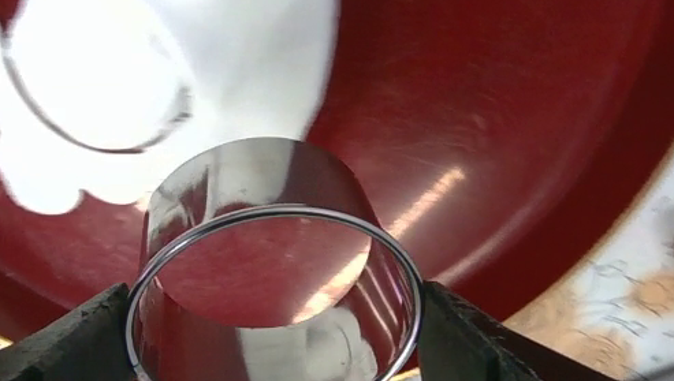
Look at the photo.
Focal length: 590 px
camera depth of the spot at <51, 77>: 19.5 centimeters
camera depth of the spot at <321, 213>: 12.2 centimeters
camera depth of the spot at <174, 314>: 15.7 centimeters
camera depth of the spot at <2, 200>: 21.3 centimeters
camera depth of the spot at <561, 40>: 20.6 centimeters
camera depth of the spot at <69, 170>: 21.2 centimeters
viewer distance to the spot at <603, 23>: 20.5 centimeters
